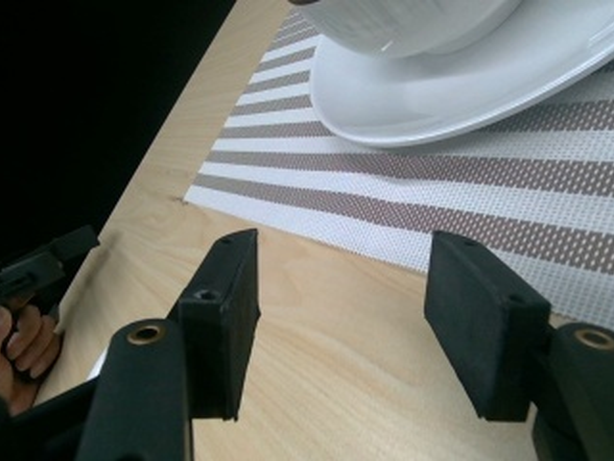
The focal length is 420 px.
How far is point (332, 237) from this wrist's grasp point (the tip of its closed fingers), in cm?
8.1

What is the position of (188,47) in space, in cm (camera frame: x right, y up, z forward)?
(-30.9, 47.9, 108.2)

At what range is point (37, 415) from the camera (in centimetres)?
6.2

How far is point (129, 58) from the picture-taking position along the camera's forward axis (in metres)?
1.001

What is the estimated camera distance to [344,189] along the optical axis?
0.202 metres

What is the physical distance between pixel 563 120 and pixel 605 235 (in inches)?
1.77

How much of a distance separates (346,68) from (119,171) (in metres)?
0.955

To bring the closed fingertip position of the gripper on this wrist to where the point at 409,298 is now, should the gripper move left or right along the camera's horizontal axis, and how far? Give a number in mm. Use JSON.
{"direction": "right", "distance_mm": 29}

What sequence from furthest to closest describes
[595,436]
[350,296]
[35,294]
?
1. [35,294]
2. [350,296]
3. [595,436]

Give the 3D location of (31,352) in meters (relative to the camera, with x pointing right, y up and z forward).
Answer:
(-0.252, -0.112, 0.376)

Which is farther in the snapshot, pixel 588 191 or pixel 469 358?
pixel 588 191

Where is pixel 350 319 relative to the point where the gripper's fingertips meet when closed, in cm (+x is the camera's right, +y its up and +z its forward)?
(0.9, -2.9, 5.3)

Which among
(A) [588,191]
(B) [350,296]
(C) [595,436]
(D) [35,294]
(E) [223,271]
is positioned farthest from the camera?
(D) [35,294]

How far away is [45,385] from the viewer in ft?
1.271

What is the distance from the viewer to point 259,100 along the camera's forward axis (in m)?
0.331

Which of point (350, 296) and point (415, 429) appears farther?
point (350, 296)

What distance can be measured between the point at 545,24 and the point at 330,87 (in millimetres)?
105

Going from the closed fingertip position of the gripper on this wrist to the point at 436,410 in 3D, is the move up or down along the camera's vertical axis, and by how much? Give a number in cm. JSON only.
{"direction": "down", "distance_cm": 4.8}

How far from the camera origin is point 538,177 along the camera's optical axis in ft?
0.443

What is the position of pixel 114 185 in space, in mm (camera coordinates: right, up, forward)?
(-487, 114, 1043)

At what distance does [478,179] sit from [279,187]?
126mm

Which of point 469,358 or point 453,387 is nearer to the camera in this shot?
point 469,358

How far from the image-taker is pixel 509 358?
2.77 inches

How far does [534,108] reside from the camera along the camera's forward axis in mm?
147

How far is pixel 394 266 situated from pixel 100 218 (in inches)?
40.77

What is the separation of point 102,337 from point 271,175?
0.676 ft

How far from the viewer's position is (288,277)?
0.671ft
